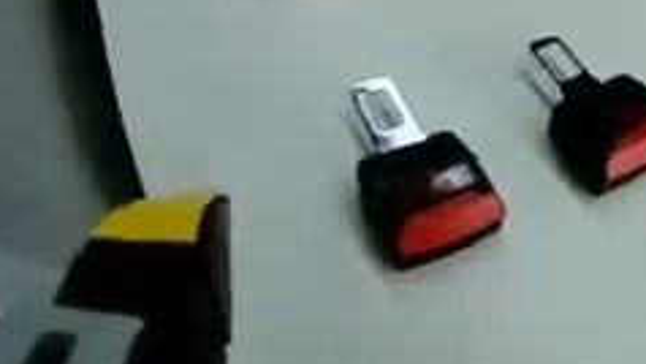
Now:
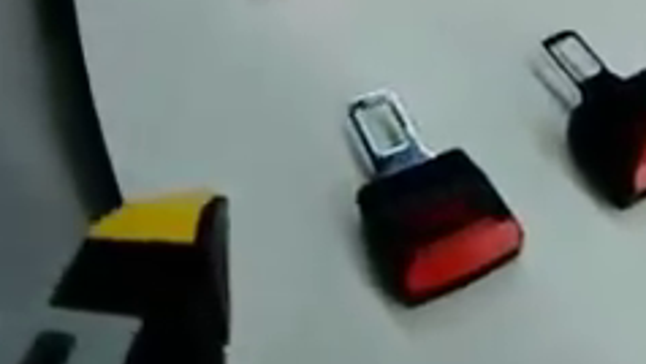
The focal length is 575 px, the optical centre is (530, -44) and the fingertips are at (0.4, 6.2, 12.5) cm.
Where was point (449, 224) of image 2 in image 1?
[438, 195]
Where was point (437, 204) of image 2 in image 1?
[428, 178]
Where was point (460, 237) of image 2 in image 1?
[448, 208]
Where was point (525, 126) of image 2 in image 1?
[511, 120]
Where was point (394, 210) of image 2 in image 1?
[390, 182]
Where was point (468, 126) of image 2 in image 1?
[458, 115]
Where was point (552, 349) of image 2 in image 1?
[529, 317]
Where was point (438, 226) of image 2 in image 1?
[428, 197]
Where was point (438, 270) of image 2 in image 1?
[427, 237]
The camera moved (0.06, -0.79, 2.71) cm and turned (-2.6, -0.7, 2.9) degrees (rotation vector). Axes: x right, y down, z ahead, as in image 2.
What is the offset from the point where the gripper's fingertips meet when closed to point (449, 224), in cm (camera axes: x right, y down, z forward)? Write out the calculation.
Same point in image 1: (438, 195)
Lens distortion: significant, but it mostly cancels in the depth
Without the rotation = (438, 195) rotated by (2.6, 0.7, -2.9) degrees = (458, 169)
Parallax in y = 169 - 224 = -55 px
Pixels from centre = 169 - (-44) = 213 px
Depth = (focal length · move down - pixels from centre · move ahead) / parallax = (575 · (-0.79) - 213 · 2.71) / (-55) = (-454.25 - 577.23) / (-55) = -1031.48 / (-55) = 18.8 cm
Right of the camera ≈ -2.9 cm
Down from the camera ≈ 9.6 cm
From the fingertips = (right, down, depth) - fingertips = (-2.9, 9.6, 18.8) - (0.4, 6.2, 12.5) = (-3.3, 3.4, 6.3) cm
If I closed now, would that point be between the fingertips? no
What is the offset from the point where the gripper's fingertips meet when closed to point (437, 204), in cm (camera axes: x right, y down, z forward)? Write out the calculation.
Same point in image 1: (428, 178)
Lens distortion: significant, but it mostly cancels in the depth
Without the rotation = (428, 178) rotated by (2.6, 0.7, -2.9) degrees = (447, 153)
Parallax in y = 153 - 204 = -51 px
Pixels from centre = 153 - (-44) = 197 px
Depth = (focal length · move down - pixels from centre · move ahead) / parallax = (575 · (-0.79) - 197 · 2.71) / (-51) = (-454.25 - 533.87) / (-51) = -988.12 / (-51) = 19.4 cm
Right of the camera ≈ -3.4 cm
Down from the camera ≈ 9.0 cm
From the fingertips = (right, down, depth) - fingertips = (-3.4, 9.0, 19.4) - (0.4, 6.2, 12.5) = (-3.8, 2.8, 6.9) cm
If I closed now, would that point be between the fingertips? no
